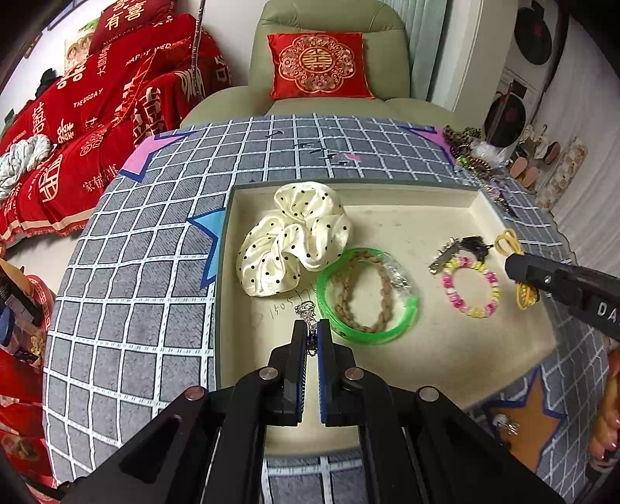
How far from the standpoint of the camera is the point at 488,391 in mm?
137

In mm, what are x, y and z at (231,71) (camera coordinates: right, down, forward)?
(-519, -1231, 1085)

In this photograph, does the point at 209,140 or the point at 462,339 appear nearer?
the point at 462,339

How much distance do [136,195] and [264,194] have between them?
194mm

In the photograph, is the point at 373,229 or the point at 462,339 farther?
the point at 373,229

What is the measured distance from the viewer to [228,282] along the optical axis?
0.535 ft

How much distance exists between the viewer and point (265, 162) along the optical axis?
0.28 meters

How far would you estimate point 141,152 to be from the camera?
31.7 cm

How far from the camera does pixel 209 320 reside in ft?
0.55

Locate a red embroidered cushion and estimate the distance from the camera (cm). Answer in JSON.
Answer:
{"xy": [319, 65], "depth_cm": 69.7}

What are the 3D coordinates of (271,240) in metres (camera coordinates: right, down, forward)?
(-0.030, -0.018, 0.173)

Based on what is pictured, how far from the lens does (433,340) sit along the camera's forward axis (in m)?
0.16

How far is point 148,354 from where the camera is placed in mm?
145

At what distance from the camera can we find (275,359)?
0.09 metres

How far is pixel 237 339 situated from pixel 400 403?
0.12 m

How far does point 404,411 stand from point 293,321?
114 millimetres

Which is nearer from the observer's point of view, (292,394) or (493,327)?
(292,394)

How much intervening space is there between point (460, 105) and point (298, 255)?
1.29m
